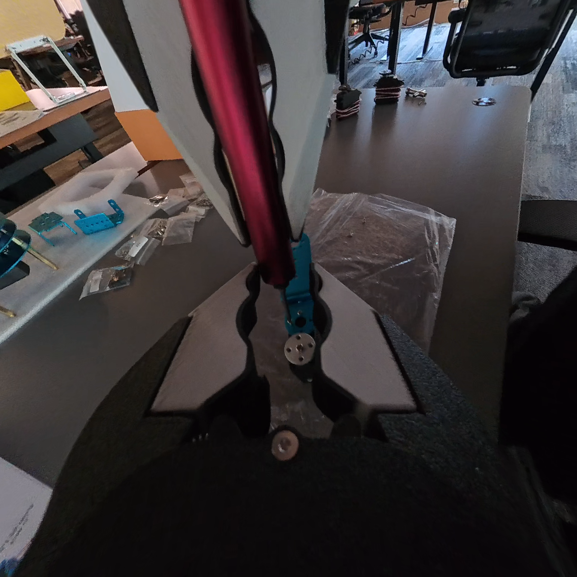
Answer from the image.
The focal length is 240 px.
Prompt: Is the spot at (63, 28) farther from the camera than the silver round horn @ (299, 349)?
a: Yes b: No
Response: a

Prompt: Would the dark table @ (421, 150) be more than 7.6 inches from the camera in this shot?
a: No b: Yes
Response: b

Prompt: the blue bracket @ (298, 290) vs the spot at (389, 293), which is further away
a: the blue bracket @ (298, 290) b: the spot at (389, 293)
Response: b

